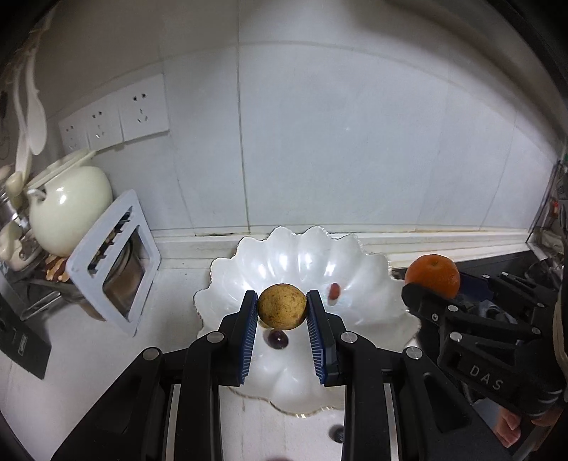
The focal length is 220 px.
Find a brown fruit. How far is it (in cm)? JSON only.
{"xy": [280, 306], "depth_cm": 10.6}
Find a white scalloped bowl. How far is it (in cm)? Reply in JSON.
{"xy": [310, 260], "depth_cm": 36.1}
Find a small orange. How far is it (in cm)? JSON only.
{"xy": [436, 272], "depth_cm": 12.7}
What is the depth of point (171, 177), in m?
0.312
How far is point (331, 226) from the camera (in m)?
0.390
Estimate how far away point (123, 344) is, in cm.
25.0
